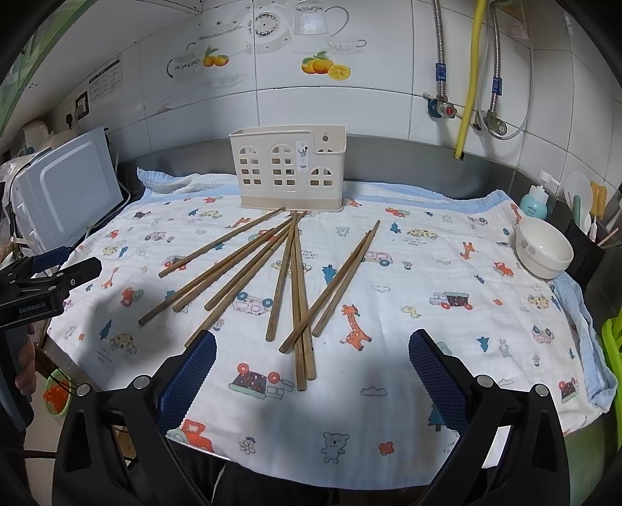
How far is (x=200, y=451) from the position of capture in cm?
13.2

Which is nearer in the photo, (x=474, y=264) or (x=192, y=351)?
(x=192, y=351)

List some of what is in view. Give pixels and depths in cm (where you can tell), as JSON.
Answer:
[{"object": "printed cloth", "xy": [428, 273], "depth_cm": 28.7}, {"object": "cream utensil holder", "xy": [288, 171], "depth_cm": 37.0}, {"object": "white appliance", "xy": [66, 195]}, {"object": "white bowl", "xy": [544, 249]}]

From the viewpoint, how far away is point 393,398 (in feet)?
0.561

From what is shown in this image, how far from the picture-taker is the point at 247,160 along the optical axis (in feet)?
1.213

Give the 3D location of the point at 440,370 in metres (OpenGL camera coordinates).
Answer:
(0.049, -0.040, -0.075)

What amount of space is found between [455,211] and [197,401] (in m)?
0.521

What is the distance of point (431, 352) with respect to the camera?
8.4cm

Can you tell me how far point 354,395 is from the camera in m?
0.177

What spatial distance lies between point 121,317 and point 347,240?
13.16 inches

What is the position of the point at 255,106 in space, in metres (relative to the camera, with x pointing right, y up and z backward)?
(-0.119, 0.345, -0.432)

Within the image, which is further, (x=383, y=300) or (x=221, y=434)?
(x=383, y=300)

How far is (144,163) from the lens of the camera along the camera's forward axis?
505mm

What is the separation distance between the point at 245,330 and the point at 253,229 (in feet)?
0.621

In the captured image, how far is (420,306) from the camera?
0.246m

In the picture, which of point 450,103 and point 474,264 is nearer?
point 474,264

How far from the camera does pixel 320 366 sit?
200 millimetres

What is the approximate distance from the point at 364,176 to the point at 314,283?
1.057ft
